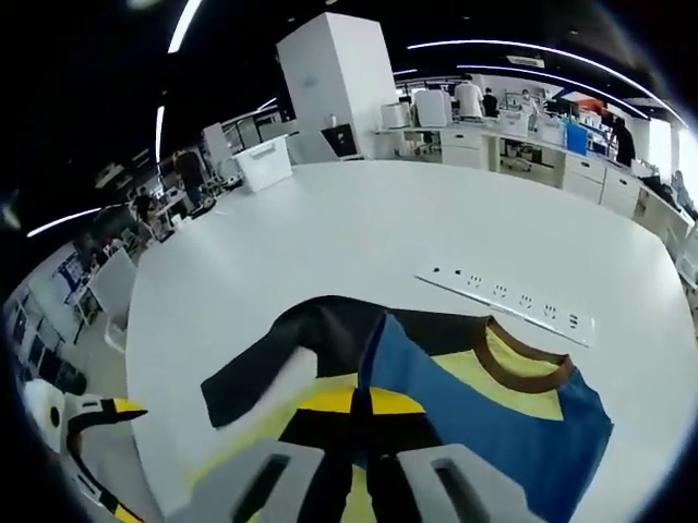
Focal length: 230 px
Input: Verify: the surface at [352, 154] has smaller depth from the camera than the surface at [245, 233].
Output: no
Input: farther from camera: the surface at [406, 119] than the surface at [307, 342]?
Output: yes
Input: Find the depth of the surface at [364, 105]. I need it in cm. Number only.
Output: 201
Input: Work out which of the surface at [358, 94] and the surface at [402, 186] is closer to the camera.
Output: surface at [402, 186]
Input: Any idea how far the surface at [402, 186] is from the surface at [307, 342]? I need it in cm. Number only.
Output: 53
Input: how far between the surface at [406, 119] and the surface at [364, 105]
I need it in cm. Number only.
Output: 54
